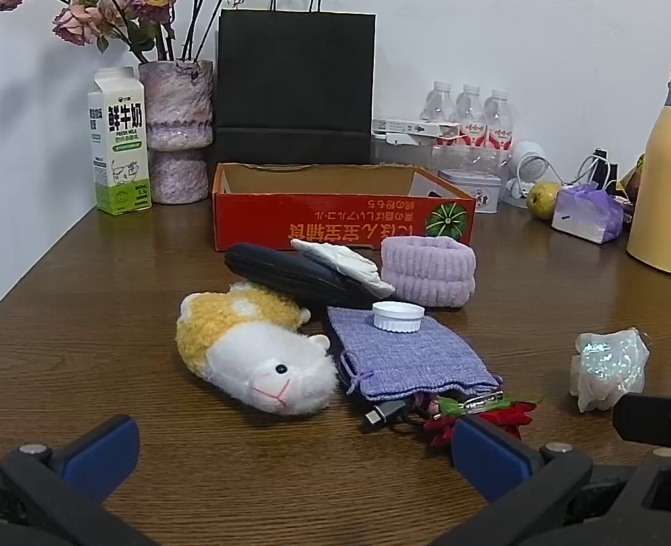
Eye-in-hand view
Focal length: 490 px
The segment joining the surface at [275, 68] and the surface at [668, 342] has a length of 26.3 inches.
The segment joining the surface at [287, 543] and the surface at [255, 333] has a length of 5.2 inches.
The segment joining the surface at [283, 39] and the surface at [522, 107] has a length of 20.1 inches.
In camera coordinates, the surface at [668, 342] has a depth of 16.7 inches.
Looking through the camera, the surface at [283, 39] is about 28.3 inches away.
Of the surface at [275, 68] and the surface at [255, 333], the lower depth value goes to the surface at [255, 333].
